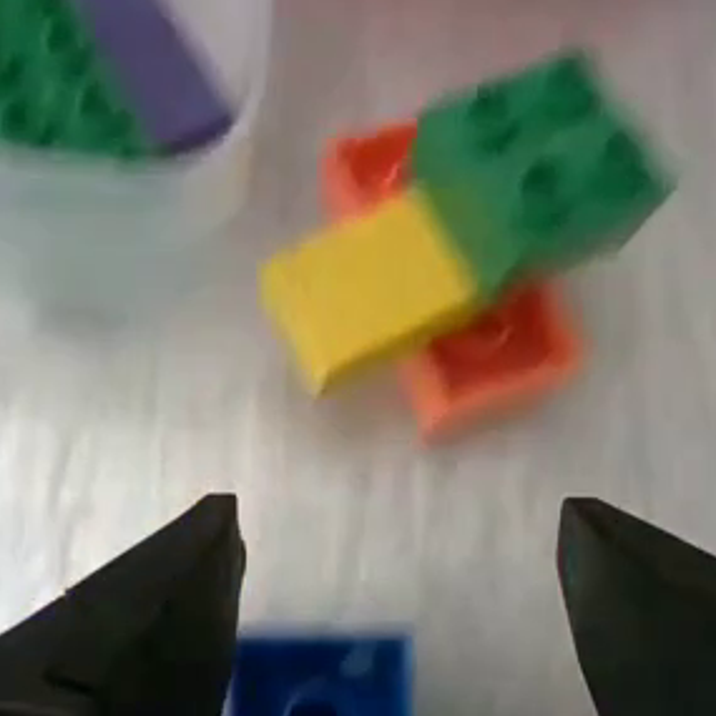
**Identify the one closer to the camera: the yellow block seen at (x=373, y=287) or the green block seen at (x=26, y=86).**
The yellow block

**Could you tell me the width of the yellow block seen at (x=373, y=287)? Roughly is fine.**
Roughly 4 centimetres

